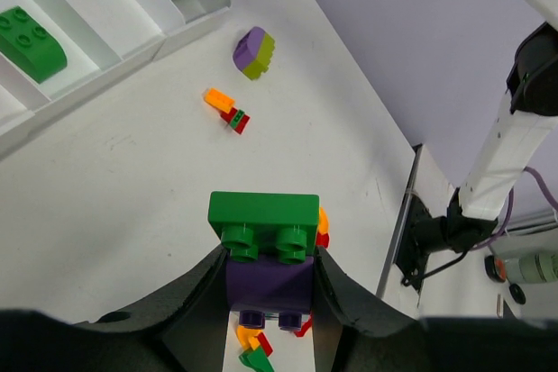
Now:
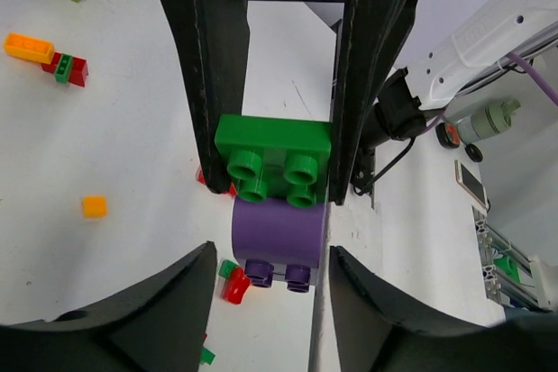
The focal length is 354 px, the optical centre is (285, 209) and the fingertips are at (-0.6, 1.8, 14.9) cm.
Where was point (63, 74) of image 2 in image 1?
[236, 122]
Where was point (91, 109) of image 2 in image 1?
[239, 152]
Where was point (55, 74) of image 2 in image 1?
[231, 121]
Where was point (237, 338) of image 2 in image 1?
[291, 368]
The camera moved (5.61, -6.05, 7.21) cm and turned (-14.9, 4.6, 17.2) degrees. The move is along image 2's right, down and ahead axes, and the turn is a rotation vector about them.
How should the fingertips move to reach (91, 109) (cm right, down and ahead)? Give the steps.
Match in image 1: (239, 152)
Lens distortion: small
Without the rotation = (239, 152) rotated by (14.9, -4.6, -17.2) degrees = (175, 74)
Shift in x = 175 − 91 = 84 px
Pixels from centre = 175 − 285 = -110 px
Depth = (focal length × move right − pixels from centre × move ahead) / shift = (354 × 5.61 − (-110) × 7.21) / 84 = (1985.94 − (-793.1)) / 84 = 2779.04 / 84 = 33.1 cm
Right of the camera ≈ -18.4 cm
Down from the camera ≈ -9.5 cm
From the fingertips = (right, down, depth) − fingertips = (-18.4, -9.5, 33.1) − (-0.6, 1.8, 14.9) = (-17.8, -11.3, 18.2) cm
Is that point where the fingertips would close? no
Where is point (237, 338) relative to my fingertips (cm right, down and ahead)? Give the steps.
Match in image 1: (291, 368)
Lens distortion: small
Without the rotation = (291, 368) rotated by (14.9, -4.6, -17.2) degrees = (294, 264)
Shift in y = 264 − 338 = -74 px
Pixels from centre = 264 − 209 = 55 px
Depth = (focal length × move down − pixels from centre × move ahead) / shift = (354 × (-6.05) − 55 × 7.21) / (-74) = (-2141.7 − 396.55) / (-74) = -2538.25 / (-74) = 34.3 cm
Right of the camera = (x − centre x) × depth / focal length = (237 − 285) × 34.3 / 354 = -4.7 cm
Down from the camera = (y − centre y) × depth / focal length = (338 − 209) × 34.3 / 354 = 12.5 cm
From the fingertips = (right, down, depth) − fingertips = (-4.7, 12.5, 34.3) − (-0.6, 1.8, 14.9) = (-4.1, 10.7, 19.4) cm
Is that point where the fingertips would close? no
